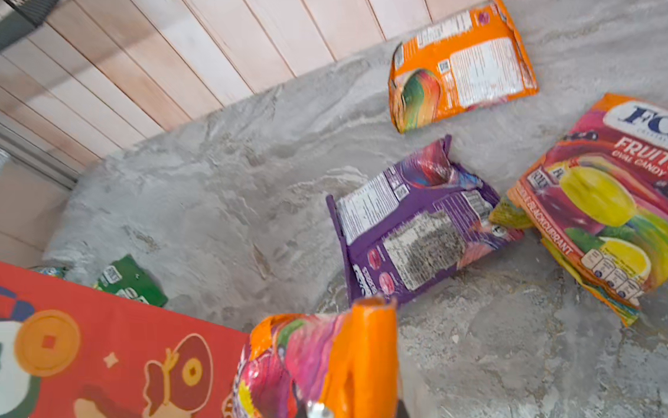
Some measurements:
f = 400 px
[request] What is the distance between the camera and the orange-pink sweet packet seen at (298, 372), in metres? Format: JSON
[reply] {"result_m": 0.093}
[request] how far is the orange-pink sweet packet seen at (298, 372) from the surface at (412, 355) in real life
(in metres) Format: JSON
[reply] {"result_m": 0.254}
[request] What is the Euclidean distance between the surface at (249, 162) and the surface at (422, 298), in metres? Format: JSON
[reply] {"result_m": 0.315}
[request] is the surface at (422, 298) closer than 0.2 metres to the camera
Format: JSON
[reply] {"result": false}
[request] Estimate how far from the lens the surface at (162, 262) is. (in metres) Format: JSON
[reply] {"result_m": 0.543}
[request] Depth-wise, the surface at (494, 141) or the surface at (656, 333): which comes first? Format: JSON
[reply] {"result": "surface at (656, 333)"}
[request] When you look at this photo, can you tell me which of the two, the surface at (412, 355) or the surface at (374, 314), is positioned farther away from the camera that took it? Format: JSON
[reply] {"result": "surface at (412, 355)"}
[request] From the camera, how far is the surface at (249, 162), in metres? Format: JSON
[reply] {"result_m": 0.553}
